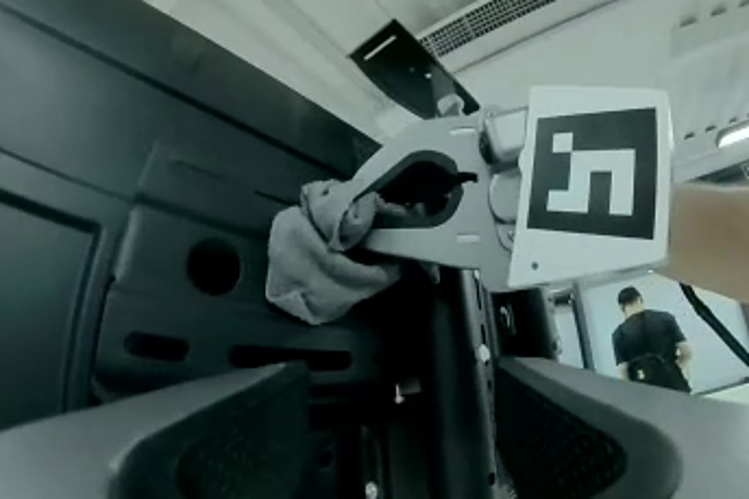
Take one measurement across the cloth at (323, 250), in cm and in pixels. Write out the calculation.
Physical span ≈ 8.3 cm
Endpoints: (306, 183), (341, 314)
Apparent span = sqrt((341 - 306)^2 + (314 - 183)^2) = 136 px
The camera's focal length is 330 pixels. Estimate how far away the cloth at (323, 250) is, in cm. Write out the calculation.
Depth = focal length * physical span / apparent span = 330 * 8.3 / 136 = 20.1 cm
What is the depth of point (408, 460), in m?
0.246
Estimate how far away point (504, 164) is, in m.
0.157
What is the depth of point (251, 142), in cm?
30.3
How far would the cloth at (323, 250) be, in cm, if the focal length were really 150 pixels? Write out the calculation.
Depth = focal length * physical span / apparent span = 150 * 8.3 / 136 = 9.2 cm
